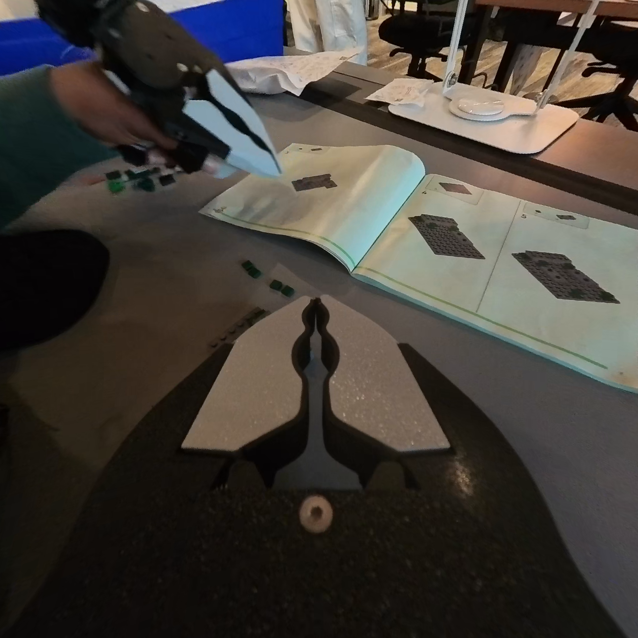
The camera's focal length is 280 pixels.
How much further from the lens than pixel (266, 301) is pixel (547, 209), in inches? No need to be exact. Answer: Around 2 inches, I think.
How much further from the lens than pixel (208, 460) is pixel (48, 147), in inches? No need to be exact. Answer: Around 7 inches, I think.
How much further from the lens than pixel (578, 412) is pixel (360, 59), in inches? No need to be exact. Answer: Around 56 inches, I think.
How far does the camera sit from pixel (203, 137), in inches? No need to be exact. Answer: 9 inches.
